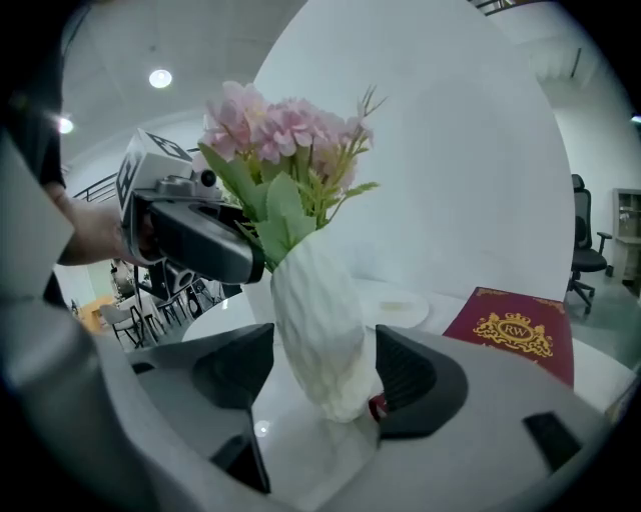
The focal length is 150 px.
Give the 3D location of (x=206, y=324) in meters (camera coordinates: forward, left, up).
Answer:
(0.383, 0.370, -0.236)

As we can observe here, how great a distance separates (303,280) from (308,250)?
0.048ft

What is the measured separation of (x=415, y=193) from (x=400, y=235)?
11.4cm

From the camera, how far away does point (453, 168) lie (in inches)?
8.62

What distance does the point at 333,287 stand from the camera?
0.239 ft

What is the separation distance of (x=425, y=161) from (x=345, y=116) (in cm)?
30.6

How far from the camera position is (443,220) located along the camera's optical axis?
0.880ft

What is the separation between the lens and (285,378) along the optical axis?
0.191m

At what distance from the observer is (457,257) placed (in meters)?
0.258

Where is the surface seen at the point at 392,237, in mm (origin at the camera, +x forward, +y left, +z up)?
(395, -192, 36)

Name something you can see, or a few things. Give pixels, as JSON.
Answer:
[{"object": "white ribbed vase", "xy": [322, 329]}]

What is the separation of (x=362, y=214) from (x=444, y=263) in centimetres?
27.5

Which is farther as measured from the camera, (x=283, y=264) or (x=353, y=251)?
(x=353, y=251)

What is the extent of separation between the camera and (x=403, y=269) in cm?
38.8

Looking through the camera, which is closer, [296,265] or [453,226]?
[296,265]

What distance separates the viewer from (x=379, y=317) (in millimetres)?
287

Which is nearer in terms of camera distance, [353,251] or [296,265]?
[296,265]

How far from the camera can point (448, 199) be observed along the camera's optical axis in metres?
0.247
